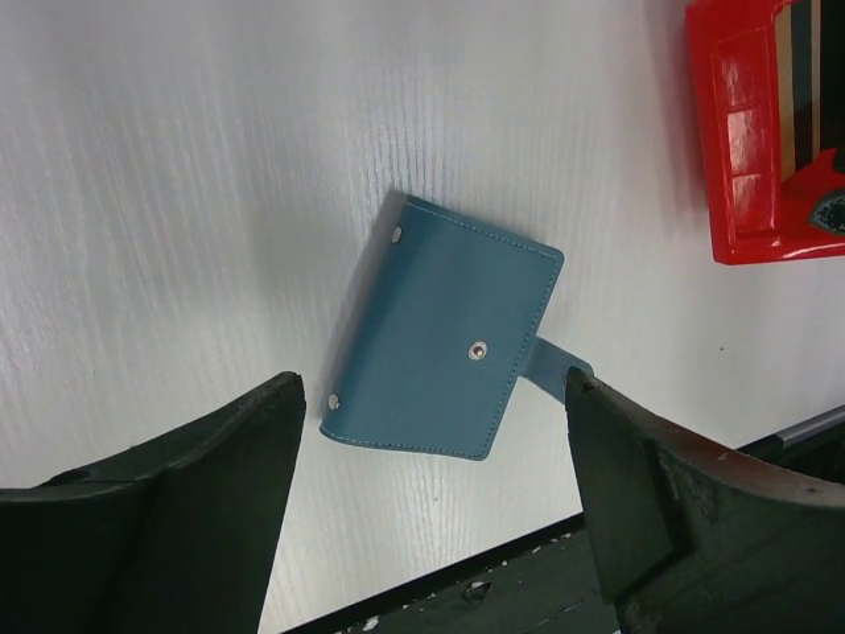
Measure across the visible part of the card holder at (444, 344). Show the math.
Real size: about 10.2 cm
Opposite edges: (434, 454), (515, 234)
Apparent size = sqrt((515 - 434)^2 + (454 - 234)^2) = 234 px
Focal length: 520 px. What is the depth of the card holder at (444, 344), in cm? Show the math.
Depth = focal length * real size / apparent size = 520 * 10.2 / 234 = 22.7 cm
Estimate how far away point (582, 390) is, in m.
0.129
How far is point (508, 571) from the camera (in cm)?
30.9
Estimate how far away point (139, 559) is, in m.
0.067
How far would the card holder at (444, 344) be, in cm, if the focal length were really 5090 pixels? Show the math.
Depth = focal length * real size / apparent size = 5090 * 10.2 / 234 = 221.9 cm
